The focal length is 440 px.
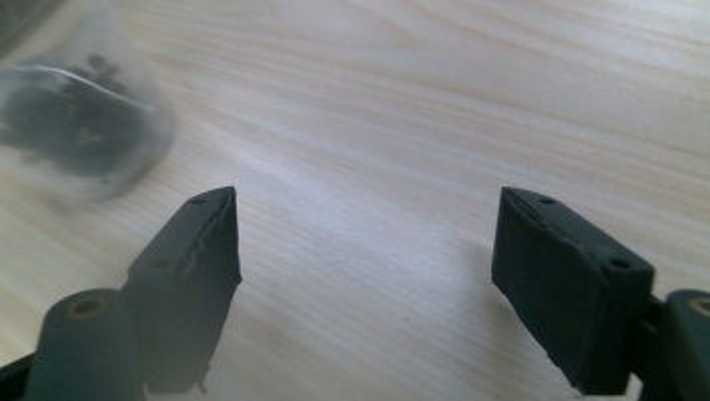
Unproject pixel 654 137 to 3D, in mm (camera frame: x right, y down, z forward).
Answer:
(91, -19, 137)

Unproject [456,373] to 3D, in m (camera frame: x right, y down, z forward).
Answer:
(0.026, 0.044, 0.114)

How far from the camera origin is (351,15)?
0.168 meters

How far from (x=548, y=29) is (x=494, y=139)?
5.1 cm

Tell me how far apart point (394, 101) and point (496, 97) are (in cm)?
3.4

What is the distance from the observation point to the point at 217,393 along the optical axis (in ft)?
0.379

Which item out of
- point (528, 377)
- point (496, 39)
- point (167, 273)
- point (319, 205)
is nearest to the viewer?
point (167, 273)

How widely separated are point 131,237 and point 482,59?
134 mm

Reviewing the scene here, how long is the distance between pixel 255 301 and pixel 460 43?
4.47 inches

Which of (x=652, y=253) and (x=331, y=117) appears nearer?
(x=652, y=253)

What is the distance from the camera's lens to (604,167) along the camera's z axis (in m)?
0.134

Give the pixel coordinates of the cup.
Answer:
[79, 109]

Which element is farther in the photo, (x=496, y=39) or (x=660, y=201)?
(x=496, y=39)

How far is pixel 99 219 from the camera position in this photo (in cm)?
14.2

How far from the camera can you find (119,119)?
5.20 inches

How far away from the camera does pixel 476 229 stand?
129mm

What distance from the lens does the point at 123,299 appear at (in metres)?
0.061

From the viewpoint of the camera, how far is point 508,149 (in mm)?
139
